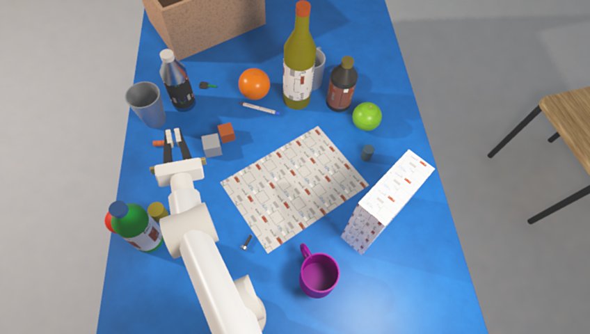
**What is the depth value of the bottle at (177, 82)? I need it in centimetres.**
86.9 centimetres

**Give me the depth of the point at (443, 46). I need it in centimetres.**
229.6 centimetres

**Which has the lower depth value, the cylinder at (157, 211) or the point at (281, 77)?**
The cylinder at (157, 211)

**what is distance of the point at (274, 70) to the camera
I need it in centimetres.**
105.1 centimetres

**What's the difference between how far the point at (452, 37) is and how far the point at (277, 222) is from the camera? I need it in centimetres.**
150.2 centimetres

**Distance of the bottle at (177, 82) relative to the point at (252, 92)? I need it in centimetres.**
18.9 centimetres

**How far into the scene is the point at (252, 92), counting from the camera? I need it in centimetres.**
94.5 centimetres

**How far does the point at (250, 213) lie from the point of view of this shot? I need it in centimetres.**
84.2 centimetres

